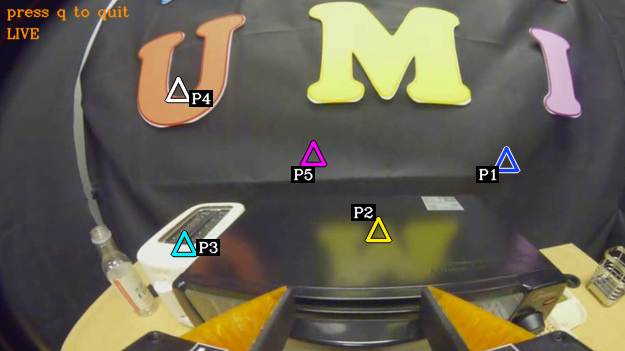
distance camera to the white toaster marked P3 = 308 mm.
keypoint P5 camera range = 506 mm.
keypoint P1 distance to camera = 451 mm.
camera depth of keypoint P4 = 517 mm.
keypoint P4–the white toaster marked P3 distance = 429 mm.
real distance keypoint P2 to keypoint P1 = 441 mm.
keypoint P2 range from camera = 240 mm.
